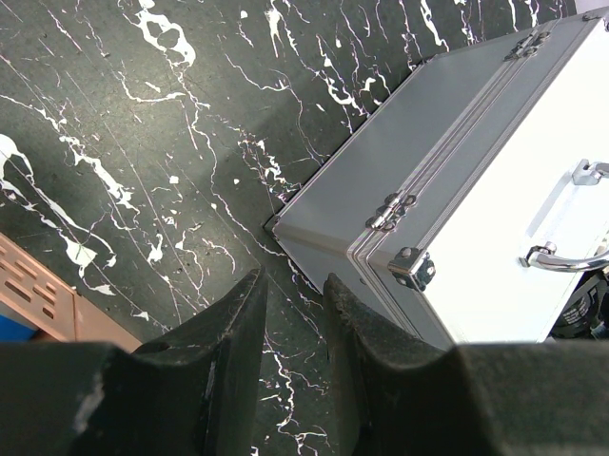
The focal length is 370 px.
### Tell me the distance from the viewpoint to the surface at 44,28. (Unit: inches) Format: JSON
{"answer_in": 8.6}

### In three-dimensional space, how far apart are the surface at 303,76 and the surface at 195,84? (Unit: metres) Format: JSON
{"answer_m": 0.094}

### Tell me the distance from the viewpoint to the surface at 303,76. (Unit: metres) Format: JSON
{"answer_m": 0.315}

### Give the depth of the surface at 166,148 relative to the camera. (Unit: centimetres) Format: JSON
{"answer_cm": 26.7}

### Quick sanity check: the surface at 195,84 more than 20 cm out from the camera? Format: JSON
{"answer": true}

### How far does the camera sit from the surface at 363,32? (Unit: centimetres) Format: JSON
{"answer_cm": 34.1}

